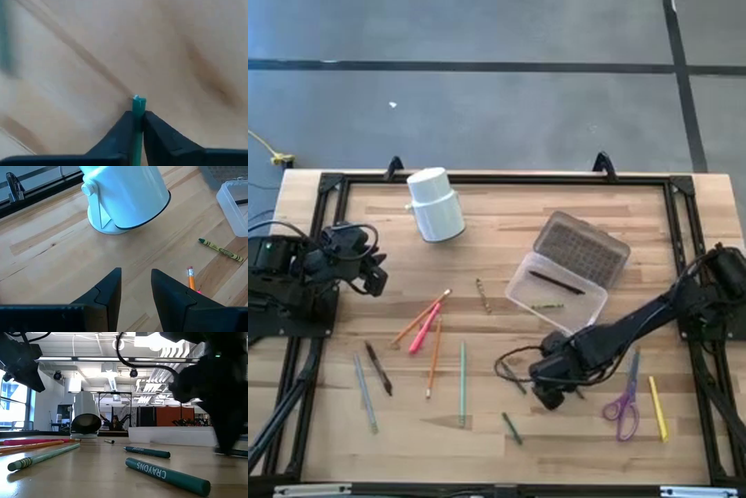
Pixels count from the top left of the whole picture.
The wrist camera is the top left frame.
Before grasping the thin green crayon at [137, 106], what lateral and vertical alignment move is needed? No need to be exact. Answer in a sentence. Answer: Shift 1 millimeter to the right and 8 millimeters up.
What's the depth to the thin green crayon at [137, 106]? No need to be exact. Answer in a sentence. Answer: It's 105 millimeters away.
